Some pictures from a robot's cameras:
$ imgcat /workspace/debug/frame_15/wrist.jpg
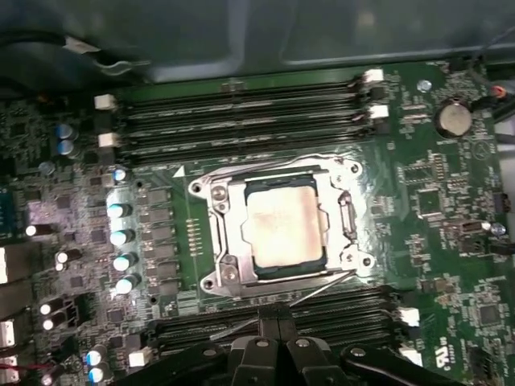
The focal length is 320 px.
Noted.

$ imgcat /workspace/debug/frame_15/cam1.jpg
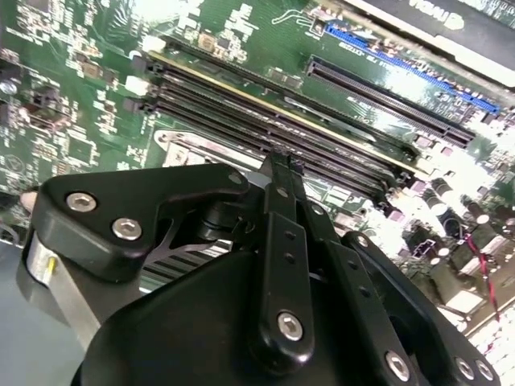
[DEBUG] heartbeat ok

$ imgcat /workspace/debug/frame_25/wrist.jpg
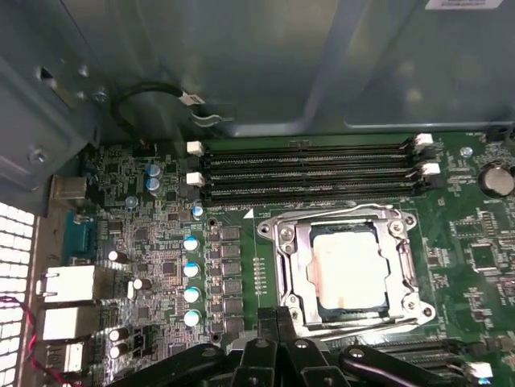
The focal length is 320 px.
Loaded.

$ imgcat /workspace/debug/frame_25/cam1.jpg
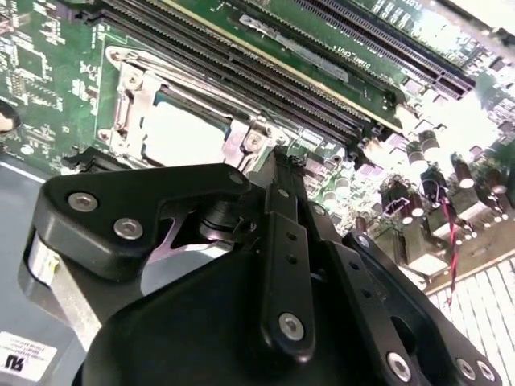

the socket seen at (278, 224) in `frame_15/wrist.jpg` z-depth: 18 cm
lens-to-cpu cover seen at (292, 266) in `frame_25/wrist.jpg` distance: 19 cm
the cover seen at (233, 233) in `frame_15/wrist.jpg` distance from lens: 18 cm
